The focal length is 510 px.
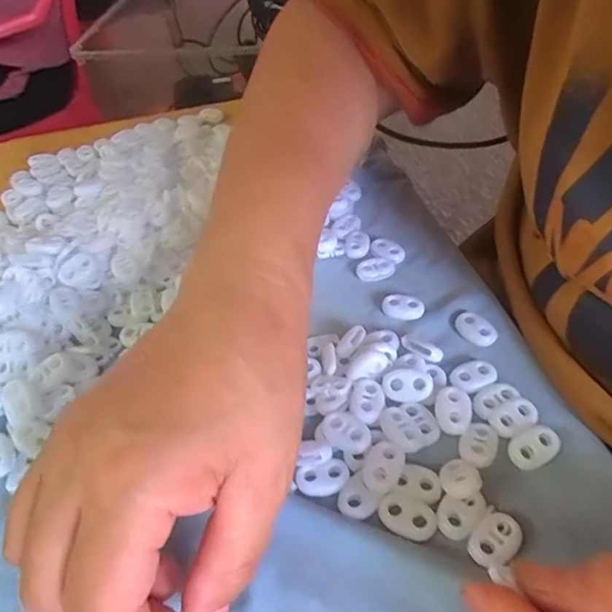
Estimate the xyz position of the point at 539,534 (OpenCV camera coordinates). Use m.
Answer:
(0.089, 0.087, 0.195)

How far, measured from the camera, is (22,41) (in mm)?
935

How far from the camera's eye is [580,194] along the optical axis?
0.20 m

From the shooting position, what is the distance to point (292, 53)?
26.7 cm

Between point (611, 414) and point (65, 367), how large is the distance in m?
0.25

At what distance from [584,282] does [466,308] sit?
8.0cm

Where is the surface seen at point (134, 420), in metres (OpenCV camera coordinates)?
(-0.049, 0.033, 0.147)

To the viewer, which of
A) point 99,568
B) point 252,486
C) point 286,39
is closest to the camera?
point 99,568

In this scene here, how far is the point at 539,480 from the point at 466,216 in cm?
107.7

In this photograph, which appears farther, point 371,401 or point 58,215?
point 58,215

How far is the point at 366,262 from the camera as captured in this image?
0.30 metres

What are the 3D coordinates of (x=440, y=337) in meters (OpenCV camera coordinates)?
(0.069, 0.016, 0.263)

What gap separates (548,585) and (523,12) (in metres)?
0.22

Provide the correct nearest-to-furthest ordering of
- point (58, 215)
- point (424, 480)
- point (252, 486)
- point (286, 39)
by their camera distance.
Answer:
point (252, 486), point (424, 480), point (286, 39), point (58, 215)

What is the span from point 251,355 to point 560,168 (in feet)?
0.47

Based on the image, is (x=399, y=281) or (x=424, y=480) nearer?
(x=424, y=480)

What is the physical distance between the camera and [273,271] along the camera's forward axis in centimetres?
18.5

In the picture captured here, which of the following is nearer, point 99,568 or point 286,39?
point 99,568

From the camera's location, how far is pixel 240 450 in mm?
156

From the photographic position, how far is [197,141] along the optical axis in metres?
0.41

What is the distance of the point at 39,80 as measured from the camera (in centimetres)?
95.7

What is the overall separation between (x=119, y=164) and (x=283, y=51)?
18.1 cm

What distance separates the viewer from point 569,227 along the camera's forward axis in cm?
20.1
